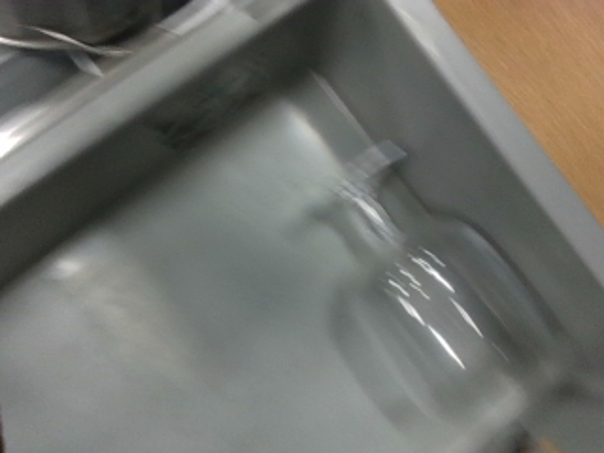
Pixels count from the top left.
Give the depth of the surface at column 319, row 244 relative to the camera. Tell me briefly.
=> Approximately 35.0cm.
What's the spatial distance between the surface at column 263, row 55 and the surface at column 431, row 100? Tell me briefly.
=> Straight line: 8.1cm.
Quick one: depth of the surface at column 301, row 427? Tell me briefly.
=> Roughly 34.5cm from the viewpoint.
